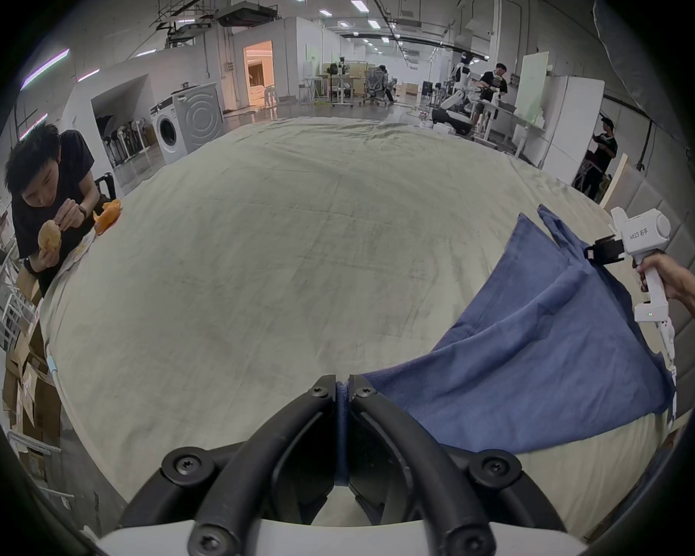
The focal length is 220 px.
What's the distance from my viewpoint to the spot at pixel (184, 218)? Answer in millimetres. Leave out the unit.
277
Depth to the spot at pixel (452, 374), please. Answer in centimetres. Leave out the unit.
13.6
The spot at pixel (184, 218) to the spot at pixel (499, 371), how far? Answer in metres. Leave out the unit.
0.449
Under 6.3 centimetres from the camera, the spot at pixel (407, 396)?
No
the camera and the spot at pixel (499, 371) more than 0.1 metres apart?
Yes
